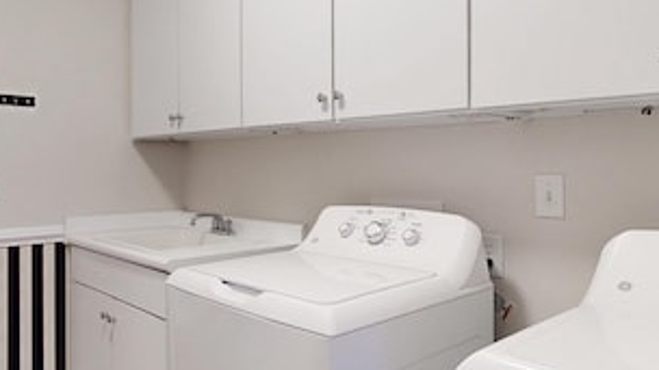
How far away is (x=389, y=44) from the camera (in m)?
1.49

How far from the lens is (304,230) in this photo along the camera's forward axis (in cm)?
216

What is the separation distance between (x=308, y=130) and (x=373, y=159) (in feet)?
0.97

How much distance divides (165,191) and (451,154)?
1.53 m

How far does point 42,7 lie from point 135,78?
0.51 meters

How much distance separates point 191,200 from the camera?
2711mm

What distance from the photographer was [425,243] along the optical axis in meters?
1.56

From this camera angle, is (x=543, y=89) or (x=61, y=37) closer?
(x=543, y=89)

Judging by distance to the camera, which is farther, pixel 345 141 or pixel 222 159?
pixel 222 159

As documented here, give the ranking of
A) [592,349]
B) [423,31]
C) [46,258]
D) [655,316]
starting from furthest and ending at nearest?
1. [46,258]
2. [423,31]
3. [655,316]
4. [592,349]

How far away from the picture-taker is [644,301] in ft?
3.84

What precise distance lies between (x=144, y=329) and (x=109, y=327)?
0.90ft

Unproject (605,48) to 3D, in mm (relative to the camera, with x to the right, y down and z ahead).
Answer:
(535, -274, 1171)

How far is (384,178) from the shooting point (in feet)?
6.36

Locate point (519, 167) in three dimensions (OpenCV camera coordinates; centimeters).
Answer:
(52, -5, 164)

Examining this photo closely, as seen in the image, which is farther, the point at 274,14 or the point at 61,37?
the point at 61,37

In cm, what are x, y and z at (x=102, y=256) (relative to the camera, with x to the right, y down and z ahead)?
(-90, 28, 201)

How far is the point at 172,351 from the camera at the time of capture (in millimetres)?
1429

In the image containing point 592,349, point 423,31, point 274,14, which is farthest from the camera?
point 274,14

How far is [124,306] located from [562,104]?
1.51m

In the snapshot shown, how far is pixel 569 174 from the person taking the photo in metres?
1.55

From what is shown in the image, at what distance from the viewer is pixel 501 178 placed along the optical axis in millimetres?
1672

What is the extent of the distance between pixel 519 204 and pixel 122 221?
176 centimetres
